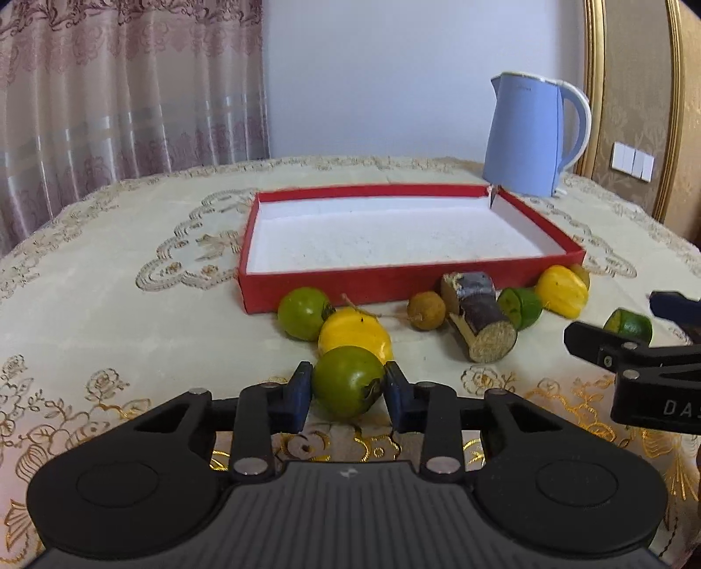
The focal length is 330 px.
<question>Before I do anything, I need to know how wide the brown longan at pixel <426, 310> is.
A: 2.6 cm
B: 1.6 cm</question>
<answer>A</answer>
<question>How far off is the red tray at pixel <333, 291> from whoever took this picture?
A: 43.5 cm
B: 23.1 cm
C: 12.3 cm</question>
<answer>B</answer>
<question>At what distance from the camera does the green tomato at pixel <349, 382> appear?
A: 13.4 cm
B: 26.4 cm</question>
<answer>A</answer>
<question>The brown longan at pixel <426, 310> from the yellow fruit at pixel <354, 335>, distance?
A: 5.6 cm
B: 3.8 cm
C: 2.5 cm</question>
<answer>A</answer>
